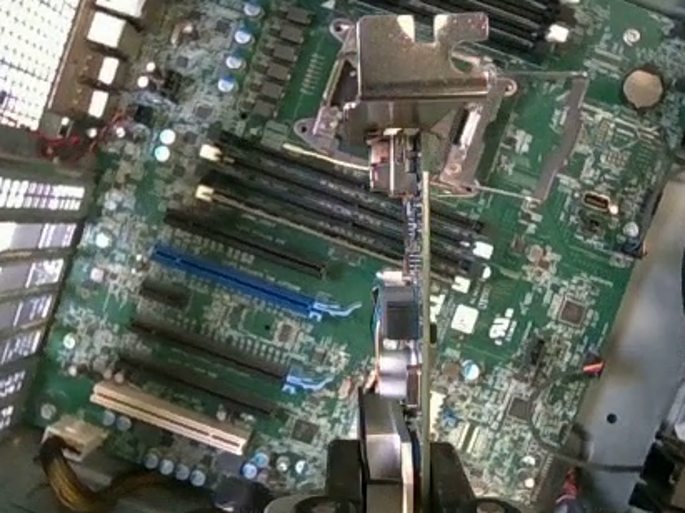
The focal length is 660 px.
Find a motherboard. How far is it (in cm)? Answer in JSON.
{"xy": [212, 338], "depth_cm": 35.4}
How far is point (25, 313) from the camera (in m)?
0.326
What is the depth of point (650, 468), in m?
0.298
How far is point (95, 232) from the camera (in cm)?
35.5
